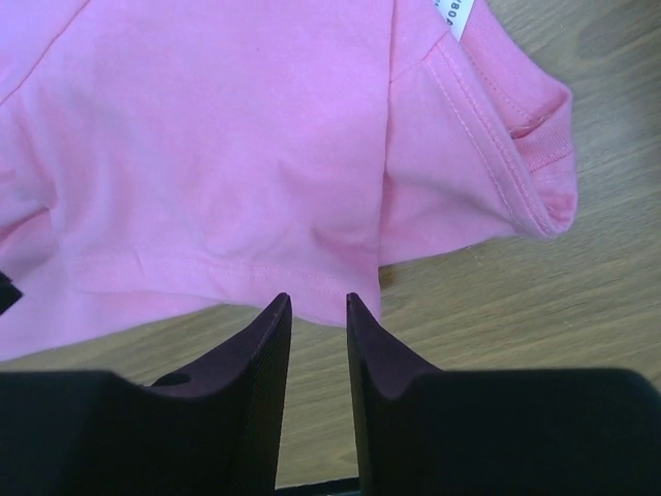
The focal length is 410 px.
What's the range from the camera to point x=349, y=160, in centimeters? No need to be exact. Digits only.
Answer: 18
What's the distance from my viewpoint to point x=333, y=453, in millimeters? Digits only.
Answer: 262
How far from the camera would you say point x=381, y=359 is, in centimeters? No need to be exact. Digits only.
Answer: 9
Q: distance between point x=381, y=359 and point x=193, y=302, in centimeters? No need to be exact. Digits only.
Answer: 17
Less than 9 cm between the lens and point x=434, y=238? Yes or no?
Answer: No
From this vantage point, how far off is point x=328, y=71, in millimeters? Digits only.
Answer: 175
